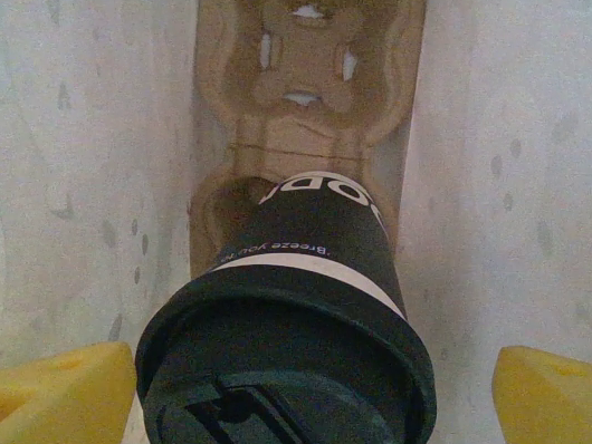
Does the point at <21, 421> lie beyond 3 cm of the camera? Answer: yes
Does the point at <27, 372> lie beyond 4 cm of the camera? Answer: yes
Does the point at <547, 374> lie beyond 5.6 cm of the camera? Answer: yes
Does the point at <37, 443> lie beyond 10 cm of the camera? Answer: no
